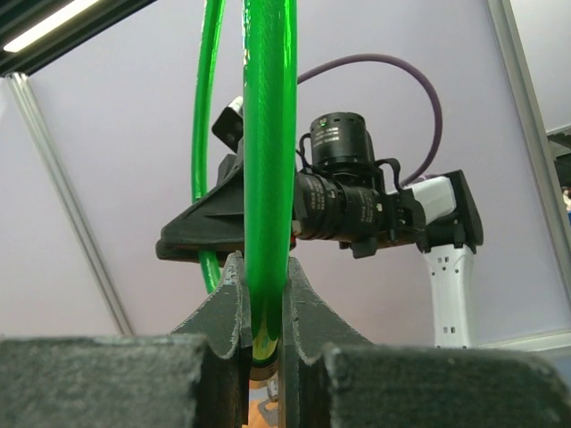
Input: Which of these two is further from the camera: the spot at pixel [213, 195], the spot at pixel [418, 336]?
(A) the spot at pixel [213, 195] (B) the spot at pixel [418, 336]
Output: B
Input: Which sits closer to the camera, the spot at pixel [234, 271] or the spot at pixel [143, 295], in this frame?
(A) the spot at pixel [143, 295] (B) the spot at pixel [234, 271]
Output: B
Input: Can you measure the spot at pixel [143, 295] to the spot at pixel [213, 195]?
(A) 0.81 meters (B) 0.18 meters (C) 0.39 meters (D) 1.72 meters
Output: A
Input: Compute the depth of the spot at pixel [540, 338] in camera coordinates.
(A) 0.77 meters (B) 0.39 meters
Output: A
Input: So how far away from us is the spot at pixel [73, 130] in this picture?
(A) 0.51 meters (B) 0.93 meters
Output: B
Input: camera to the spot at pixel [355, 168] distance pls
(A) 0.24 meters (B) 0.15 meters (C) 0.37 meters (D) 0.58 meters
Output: C
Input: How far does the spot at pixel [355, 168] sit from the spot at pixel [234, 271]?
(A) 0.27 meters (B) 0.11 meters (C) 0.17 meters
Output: A
